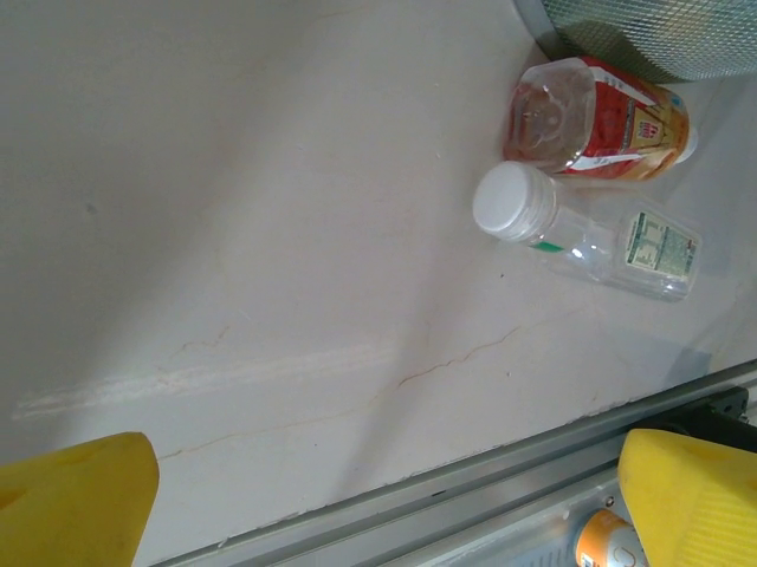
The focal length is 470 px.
Move the white cap at [513, 201], not the camera: which way, horizontally, gets it centred in the image?
Left.
Should the gripper move to the right or to the left in order to pull away from the white-capped bottle at [616, 239]?
Left.
